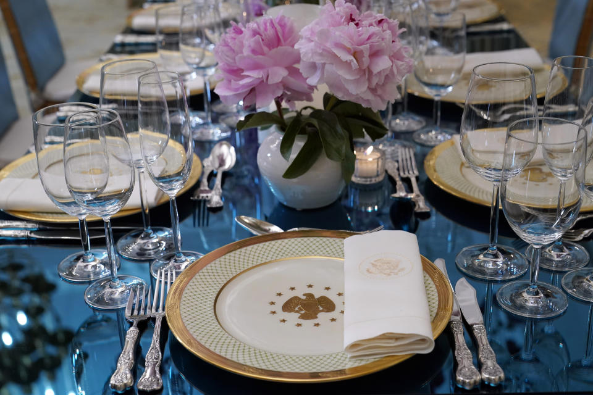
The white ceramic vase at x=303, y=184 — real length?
approximately 118 millimetres
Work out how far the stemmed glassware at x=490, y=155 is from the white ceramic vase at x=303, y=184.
approximately 253 millimetres
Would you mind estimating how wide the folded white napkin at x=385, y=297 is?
approximately 81 millimetres
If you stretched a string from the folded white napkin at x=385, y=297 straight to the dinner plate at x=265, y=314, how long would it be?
approximately 132 millimetres
